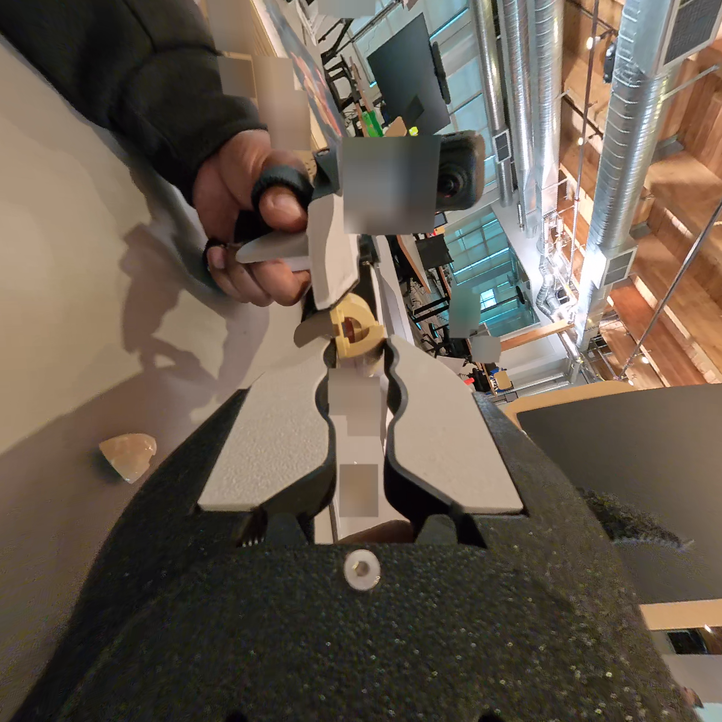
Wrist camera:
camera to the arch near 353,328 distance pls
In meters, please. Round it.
Looks like 0.13m.
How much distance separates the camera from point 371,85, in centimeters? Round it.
About 457cm.
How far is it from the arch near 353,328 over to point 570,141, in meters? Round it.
approx 6.22m
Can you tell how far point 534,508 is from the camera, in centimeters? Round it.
I'd say 6cm.
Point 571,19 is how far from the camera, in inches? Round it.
Around 140in.
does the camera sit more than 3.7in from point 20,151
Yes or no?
yes
